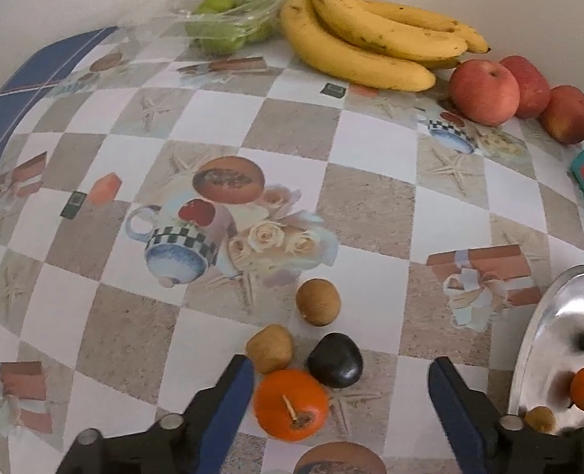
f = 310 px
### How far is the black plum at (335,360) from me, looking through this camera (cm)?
14.3 cm

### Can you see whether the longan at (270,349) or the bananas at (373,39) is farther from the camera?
the bananas

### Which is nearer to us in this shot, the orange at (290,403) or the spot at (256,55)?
the orange at (290,403)

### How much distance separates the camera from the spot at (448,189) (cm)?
21.6 cm

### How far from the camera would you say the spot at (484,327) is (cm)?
17.0 cm

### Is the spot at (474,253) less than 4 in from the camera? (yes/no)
no

